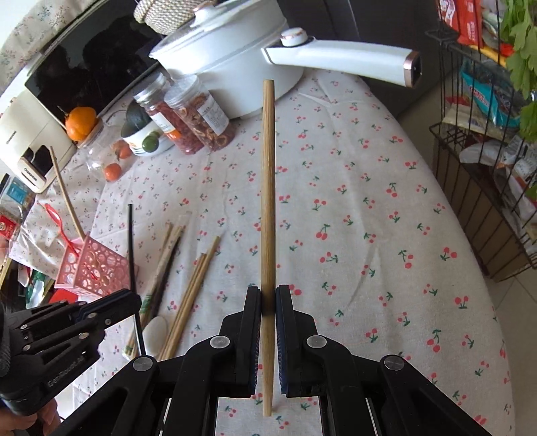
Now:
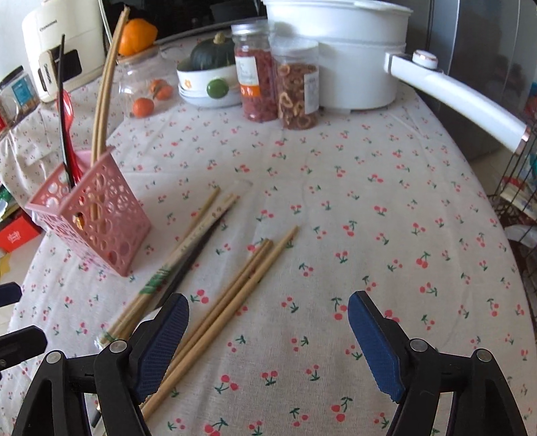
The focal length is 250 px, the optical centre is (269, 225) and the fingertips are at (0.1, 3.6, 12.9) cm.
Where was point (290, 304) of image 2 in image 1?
[222, 296]
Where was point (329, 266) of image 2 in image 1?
[244, 261]
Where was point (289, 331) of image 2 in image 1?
[223, 315]
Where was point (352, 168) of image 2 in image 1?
[261, 168]
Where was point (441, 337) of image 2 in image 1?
[344, 300]
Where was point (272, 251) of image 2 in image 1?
[204, 262]
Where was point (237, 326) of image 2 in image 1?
[193, 319]
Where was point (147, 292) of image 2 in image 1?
[142, 312]
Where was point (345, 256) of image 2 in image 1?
[256, 248]
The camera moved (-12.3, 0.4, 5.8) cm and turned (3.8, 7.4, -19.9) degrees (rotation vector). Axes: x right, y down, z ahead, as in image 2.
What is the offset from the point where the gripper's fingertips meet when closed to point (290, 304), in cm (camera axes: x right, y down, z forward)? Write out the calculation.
Match in image 1: (222, 296)
Lens distortion: small
With the camera's turn undone = (222, 296) rotated by (-3.8, -7.4, 19.9) degrees = (161, 290)
Disparity in x = 161 - 290 = -129 px
Pixels from centre = 161 - 269 = -108 px
Depth = (focal length * move right - pixels from centre * move ahead) / disparity = (250 * (-12.3) - (-108) * 5.8) / (-129) = (-3075 - (-626.4)) / (-129) = -2448.6 / (-129) = 19.0 cm
Right of the camera ≈ 1.6 cm
Down from the camera ≈ 6.2 cm
From the fingertips = (right, down, depth) - fingertips = (1.6, 6.2, 19.0) - (0.1, 3.6, 12.9) = (1.5, 2.6, 6.1) cm
Would closing now pinch that exact spot? no
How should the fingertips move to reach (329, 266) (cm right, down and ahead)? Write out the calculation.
Match in image 1: (244, 261)
Lens distortion: small
With the camera's turn undone = (244, 261) rotated by (-3.8, -7.4, 19.9) degrees = (197, 262)
Disparity in x = 197 - 329 = -132 px
Pixels from centre = 197 - 269 = -72 px
Depth = (focal length * move right - pixels from centre * move ahead) / disparity = (250 * (-12.3) - (-72) * 5.8) / (-132) = (-3075 - (-417.6)) / (-132) = -2657.4 / (-132) = 20.1 cm
Right of the camera = (x - centre x) * depth / focal length = (329 - 269) * 20.1 / 250 = 4.8 cm
Down from the camera = (y - centre y) * depth / focal length = (266 - 225) * 20.1 / 250 = 3.3 cm
From the fingertips = (right, down, depth) - fingertips = (4.8, 3.3, 20.1) - (0.1, 3.6, 12.9) = (4.7, -0.3, 7.2) cm
Would closing now pinch that exact spot? no
